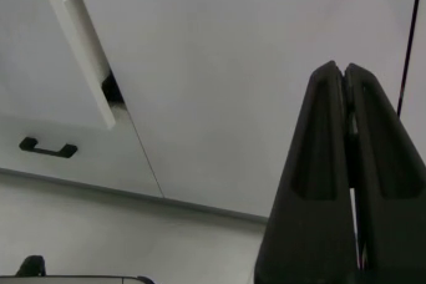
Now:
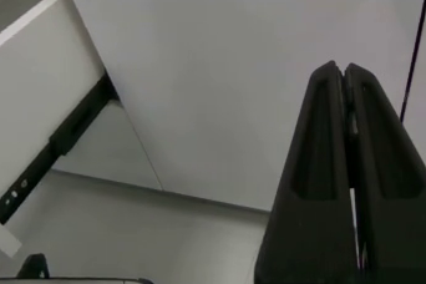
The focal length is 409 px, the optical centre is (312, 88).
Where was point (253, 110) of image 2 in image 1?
[253, 109]
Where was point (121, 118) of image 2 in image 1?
[124, 121]
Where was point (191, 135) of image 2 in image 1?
[192, 137]
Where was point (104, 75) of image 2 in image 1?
[108, 76]
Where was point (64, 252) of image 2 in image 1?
[62, 261]
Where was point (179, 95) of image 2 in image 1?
[181, 95]
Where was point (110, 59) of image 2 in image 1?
[116, 60]
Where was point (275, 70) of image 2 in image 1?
[275, 67]
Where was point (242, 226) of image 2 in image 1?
[242, 234]
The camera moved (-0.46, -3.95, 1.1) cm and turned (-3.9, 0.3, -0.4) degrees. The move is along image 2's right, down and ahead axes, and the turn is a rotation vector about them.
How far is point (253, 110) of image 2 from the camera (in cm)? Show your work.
In image 1: (253, 109)
Lens distortion: small
Without the rotation = (253, 109) rotated by (3.9, -0.3, 0.4) degrees = (251, 81)
Parallax in y = 81 - 110 = -29 px
Pixels from centre = 81 - 88 = -7 px
Depth = (focal length * move down - pixels from centre * move ahead) / parallax = (409 * (-3.95) - (-7) * 1.1) / (-29) = (-1615.55 - (-7.7)) / (-29) = -1607.85 / (-29) = 55.4 cm
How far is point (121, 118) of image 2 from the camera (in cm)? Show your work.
In image 1: (124, 121)
Lens distortion: small
Without the rotation = (124, 121) rotated by (3.9, -0.3, 0.4) degrees = (122, 92)
Parallax in y = 92 - 118 = -26 px
Pixels from centre = 92 - 88 = 4 px
Depth = (focal length * move down - pixels from centre * move ahead) / parallax = (409 * (-3.95) - 4 * 1.1) / (-26) = (-1615.55 - 4.4) / (-26) = -1619.95 / (-26) = 62.3 cm
